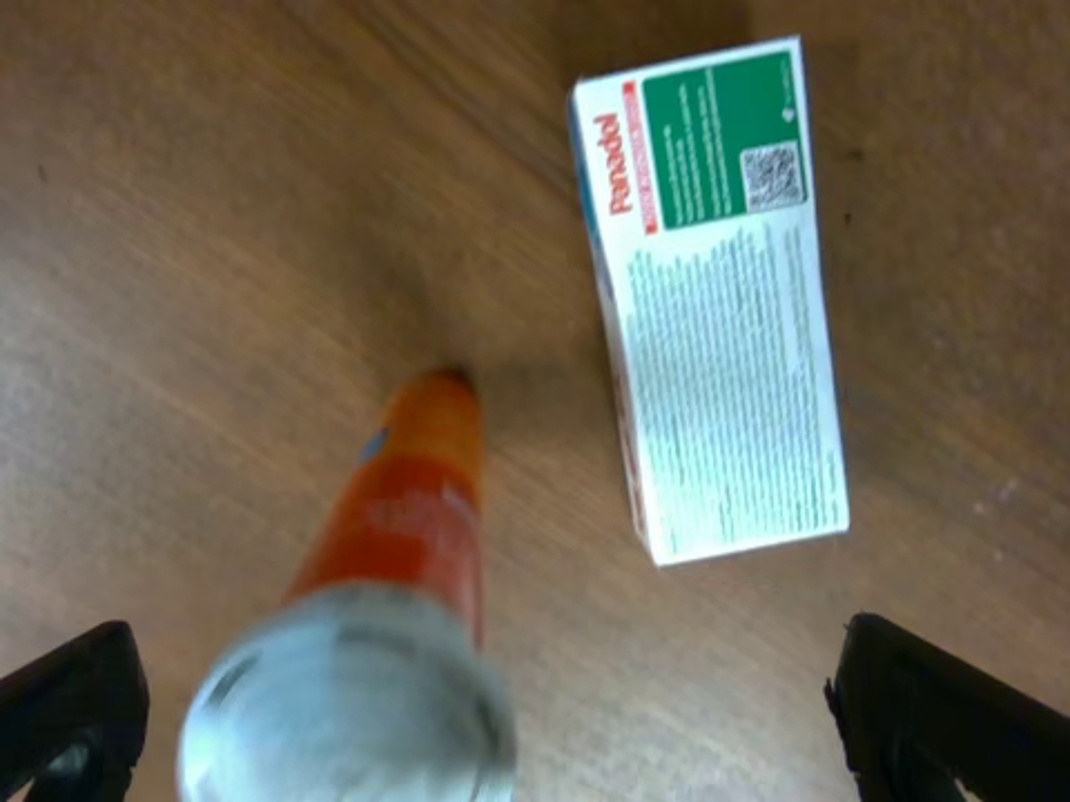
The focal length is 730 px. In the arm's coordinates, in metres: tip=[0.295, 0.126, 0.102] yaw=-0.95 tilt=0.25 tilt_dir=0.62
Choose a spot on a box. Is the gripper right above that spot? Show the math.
Box: pixel (689, 123)
Spot straight below the gripper: (491, 659)
Offset right in the picture ≈ 0.043 m
Offset up in the picture ≈ 0.081 m
Picture right, in the arm's axes = (cos(yaw), sin(yaw)) = (cos(-0.95), sin(-0.95)) = (0.582, -0.813)
Picture up, in the arm's axes = (-sin(yaw), cos(yaw)) = (0.813, 0.582)
Move = offset right × picture right + offset up × picture up = 0.043 × (0.582, -0.813) + 0.081 × (0.813, 0.582) = (0.091, 0.012) m
Target = tip + move = (0.295, 0.126) + (0.091, 0.012) = (0.386, 0.138) m
Distance to move = √(0.091² + 0.012²) = 0.092 m
Lined up (within 0.02 m)? 0.092 ≥ 0.02, so no
